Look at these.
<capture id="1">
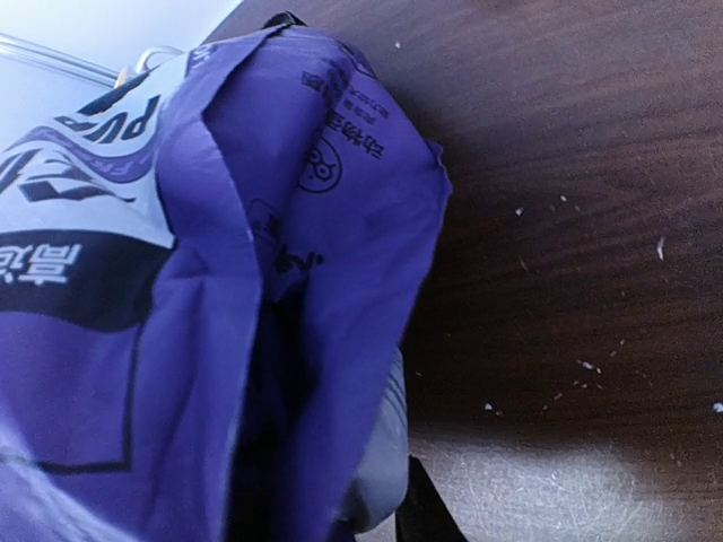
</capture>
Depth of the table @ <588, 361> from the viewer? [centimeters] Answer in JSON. {"estimate_cm": 13.6}
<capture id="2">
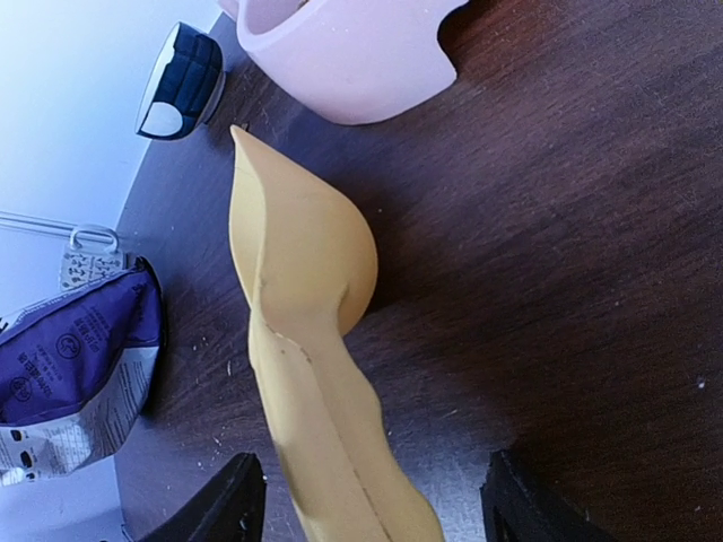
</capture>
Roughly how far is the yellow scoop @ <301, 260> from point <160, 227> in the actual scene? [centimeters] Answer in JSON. {"estimate_cm": 37.6}
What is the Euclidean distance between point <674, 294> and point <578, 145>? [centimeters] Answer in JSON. {"estimate_cm": 4.6}
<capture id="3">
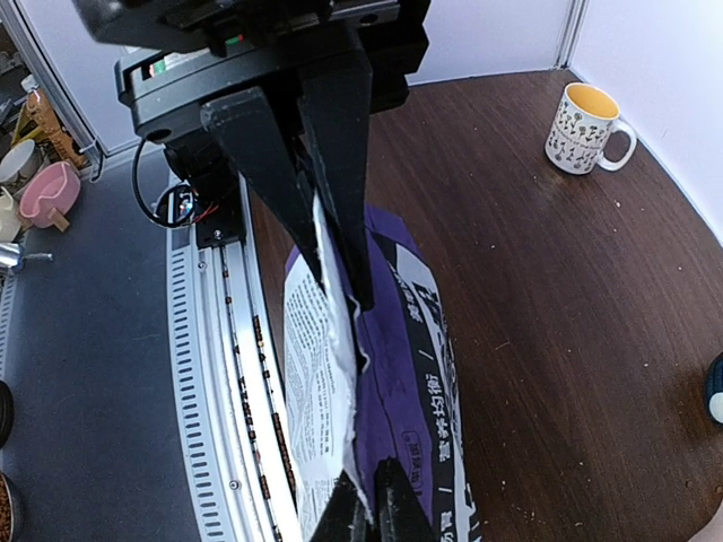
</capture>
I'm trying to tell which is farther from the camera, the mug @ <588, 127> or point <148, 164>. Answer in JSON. {"estimate": "point <148, 164>"}
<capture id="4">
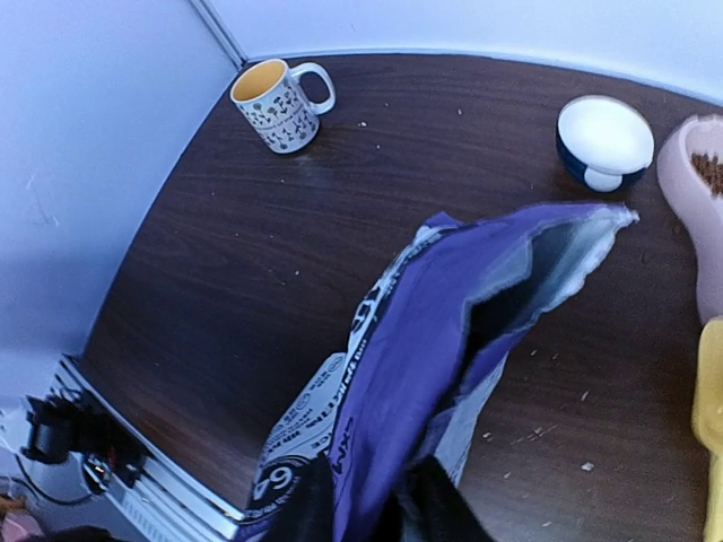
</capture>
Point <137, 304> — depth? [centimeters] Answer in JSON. {"estimate_cm": 53.1}
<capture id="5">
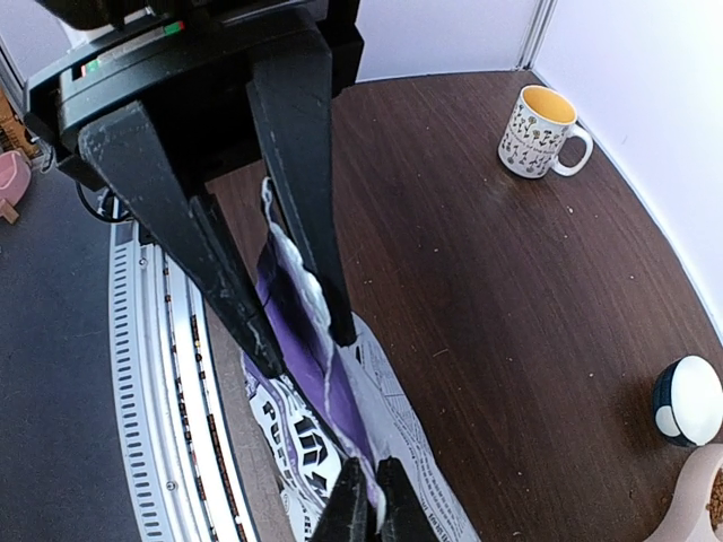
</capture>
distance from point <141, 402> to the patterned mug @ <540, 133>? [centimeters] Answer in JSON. {"estimate_cm": 59.6}
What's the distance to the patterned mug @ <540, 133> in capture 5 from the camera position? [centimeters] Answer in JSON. {"estimate_cm": 46.4}
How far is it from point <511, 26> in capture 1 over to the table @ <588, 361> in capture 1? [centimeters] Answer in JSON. {"estimate_cm": 18.0}
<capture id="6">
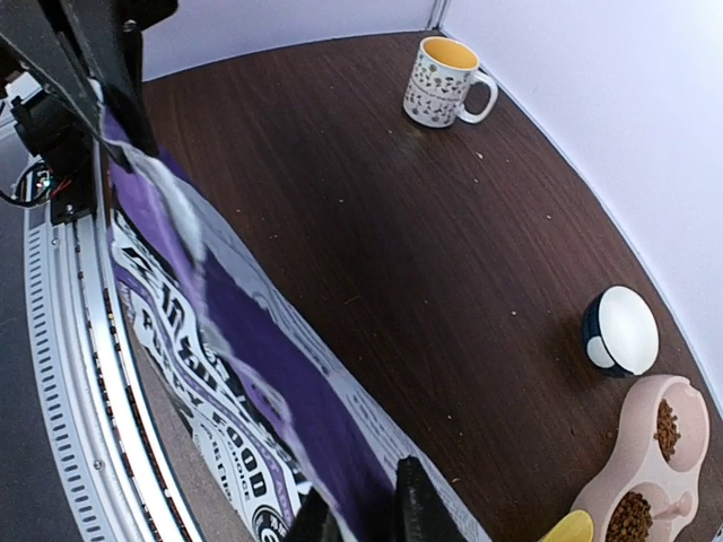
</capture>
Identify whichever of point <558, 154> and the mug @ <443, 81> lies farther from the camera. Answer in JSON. {"estimate": "point <558, 154>"}
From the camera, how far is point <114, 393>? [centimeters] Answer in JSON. {"estimate_cm": 31.9}
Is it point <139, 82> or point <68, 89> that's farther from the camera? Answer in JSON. {"estimate": "point <139, 82>"}
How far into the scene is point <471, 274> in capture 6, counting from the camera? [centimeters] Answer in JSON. {"estimate_cm": 45.1}
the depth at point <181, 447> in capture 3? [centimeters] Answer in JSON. {"estimate_cm": 35.4}
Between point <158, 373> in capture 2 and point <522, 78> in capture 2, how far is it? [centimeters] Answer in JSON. {"estimate_cm": 39.4}
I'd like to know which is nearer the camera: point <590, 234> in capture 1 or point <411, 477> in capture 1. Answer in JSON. {"estimate": "point <411, 477> in capture 1"}
